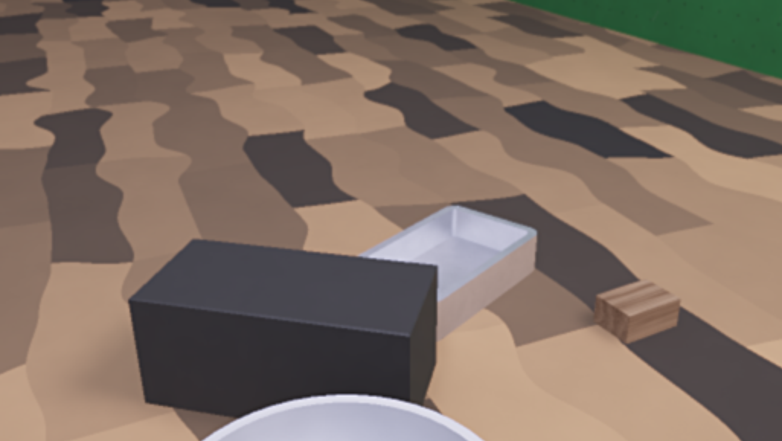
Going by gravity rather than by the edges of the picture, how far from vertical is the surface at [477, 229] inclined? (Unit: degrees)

0

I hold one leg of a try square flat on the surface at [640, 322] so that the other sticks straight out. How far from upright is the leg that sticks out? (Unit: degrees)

89

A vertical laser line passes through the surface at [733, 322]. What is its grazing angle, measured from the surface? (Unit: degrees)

90

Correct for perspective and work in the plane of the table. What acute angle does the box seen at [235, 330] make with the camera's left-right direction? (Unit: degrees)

14

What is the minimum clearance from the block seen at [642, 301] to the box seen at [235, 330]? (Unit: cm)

10.1

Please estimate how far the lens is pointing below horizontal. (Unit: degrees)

25

